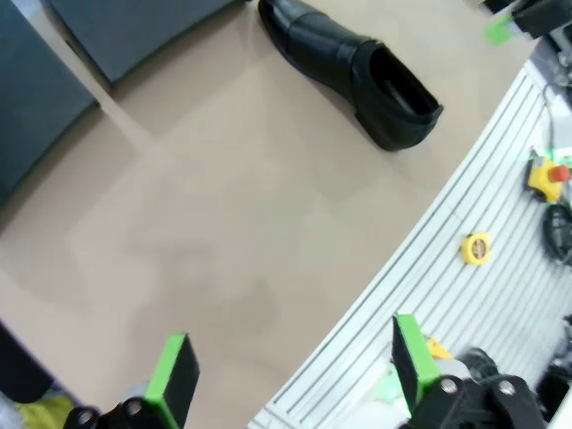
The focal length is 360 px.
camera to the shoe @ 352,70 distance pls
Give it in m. 0.382m
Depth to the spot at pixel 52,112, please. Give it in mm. 312mm
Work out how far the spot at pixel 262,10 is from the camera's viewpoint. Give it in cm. 42.4cm
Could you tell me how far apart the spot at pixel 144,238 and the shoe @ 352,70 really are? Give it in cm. 29.8cm
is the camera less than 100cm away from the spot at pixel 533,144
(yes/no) yes
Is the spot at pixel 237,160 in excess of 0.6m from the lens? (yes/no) no
